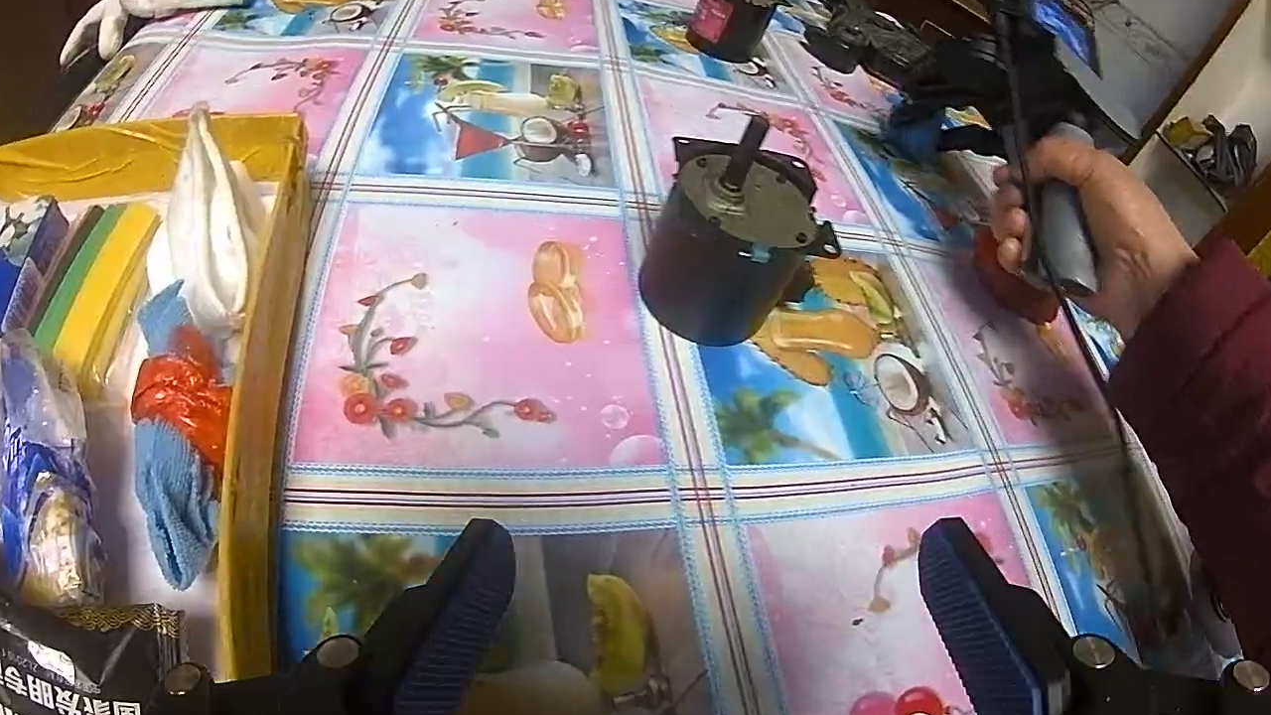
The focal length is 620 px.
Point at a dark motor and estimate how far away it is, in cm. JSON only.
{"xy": [737, 231], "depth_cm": 20.6}
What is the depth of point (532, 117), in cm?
30.0
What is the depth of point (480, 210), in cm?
24.8
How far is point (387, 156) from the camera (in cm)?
24.7
